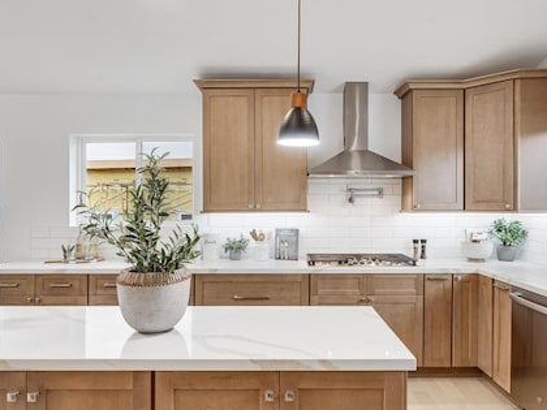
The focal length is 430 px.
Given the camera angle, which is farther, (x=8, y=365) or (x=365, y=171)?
(x=365, y=171)

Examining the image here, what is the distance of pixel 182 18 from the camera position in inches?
127

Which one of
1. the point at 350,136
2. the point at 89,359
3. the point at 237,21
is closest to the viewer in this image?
the point at 89,359

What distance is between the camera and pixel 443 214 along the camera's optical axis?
13.0 feet

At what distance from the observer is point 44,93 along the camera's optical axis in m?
4.18

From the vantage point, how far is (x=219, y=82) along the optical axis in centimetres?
375

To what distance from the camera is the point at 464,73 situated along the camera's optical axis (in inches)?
144

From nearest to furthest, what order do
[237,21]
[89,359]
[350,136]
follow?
1. [89,359]
2. [237,21]
3. [350,136]

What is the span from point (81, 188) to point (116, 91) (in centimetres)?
101

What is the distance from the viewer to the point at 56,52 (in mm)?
3629

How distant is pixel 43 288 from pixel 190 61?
7.24ft

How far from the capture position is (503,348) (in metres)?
3.00

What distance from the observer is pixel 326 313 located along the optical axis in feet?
6.54

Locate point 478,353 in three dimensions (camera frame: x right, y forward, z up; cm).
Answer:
(167, 333, -120)

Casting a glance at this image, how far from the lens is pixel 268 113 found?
12.3ft

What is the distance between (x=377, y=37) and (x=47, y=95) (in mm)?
3061

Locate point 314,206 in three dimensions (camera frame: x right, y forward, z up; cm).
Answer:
(40, 409, -1)

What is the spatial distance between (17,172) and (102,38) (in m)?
1.65

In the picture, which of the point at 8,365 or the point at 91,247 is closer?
the point at 8,365

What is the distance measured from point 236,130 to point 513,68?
8.23ft

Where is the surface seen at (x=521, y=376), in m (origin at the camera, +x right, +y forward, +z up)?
(1.67, 2.74, -1.16)

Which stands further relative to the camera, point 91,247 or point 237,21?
point 91,247

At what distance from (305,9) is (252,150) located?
1225 millimetres
